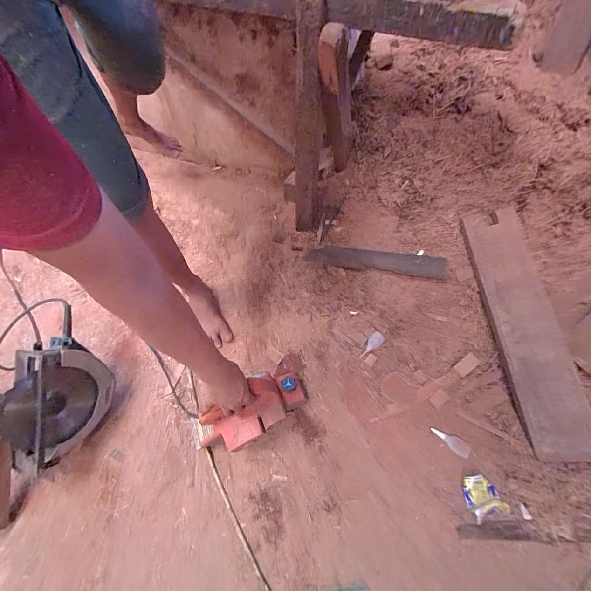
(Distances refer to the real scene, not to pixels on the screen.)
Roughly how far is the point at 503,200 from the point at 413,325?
474 mm

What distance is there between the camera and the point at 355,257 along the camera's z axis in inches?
39.68

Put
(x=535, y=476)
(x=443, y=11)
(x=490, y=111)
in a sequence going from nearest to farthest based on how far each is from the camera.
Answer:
(x=443, y=11)
(x=535, y=476)
(x=490, y=111)

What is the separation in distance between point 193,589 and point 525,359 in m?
0.942

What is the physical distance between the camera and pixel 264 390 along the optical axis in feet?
2.192

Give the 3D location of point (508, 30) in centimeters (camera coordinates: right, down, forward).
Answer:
(41.0, -51.0, 53.7)

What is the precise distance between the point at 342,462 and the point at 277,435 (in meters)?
0.175

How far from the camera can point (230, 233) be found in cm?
113.1

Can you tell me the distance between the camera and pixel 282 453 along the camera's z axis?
69.7 cm

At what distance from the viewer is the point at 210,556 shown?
59.4cm

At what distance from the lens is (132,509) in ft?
2.059

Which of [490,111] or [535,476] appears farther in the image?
[490,111]

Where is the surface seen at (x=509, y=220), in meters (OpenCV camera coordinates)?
(0.660, -0.231, 0.860)

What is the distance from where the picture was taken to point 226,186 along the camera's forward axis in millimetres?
1341

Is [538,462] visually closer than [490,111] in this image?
Yes

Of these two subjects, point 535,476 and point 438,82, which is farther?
point 438,82

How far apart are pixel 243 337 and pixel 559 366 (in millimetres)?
861

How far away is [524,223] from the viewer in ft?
2.811

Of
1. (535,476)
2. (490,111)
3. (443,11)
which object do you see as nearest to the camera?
(443,11)

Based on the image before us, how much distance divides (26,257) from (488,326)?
159.3 centimetres

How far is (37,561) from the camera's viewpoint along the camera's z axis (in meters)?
0.592

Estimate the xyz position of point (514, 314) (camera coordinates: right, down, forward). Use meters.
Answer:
(0.607, 0.052, 0.773)

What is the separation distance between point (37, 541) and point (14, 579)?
0.208 feet
